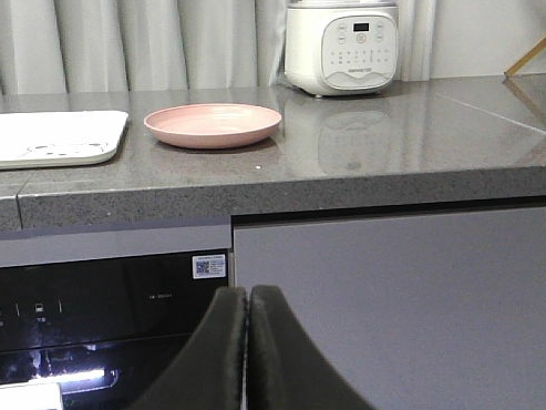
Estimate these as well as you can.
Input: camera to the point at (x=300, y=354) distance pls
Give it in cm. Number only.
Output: 8.9
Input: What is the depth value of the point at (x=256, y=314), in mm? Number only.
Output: 102
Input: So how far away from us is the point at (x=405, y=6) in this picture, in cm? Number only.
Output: 119.1
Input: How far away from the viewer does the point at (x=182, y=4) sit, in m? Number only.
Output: 1.136
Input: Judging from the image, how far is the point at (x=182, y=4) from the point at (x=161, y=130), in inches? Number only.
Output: 20.6
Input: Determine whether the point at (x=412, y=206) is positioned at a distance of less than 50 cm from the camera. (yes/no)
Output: no
